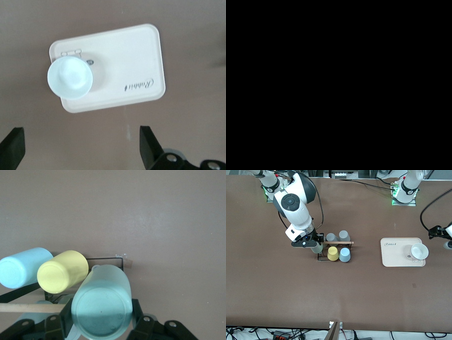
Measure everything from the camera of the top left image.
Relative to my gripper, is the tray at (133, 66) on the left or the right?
Right
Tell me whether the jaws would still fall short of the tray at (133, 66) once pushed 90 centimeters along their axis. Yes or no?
No
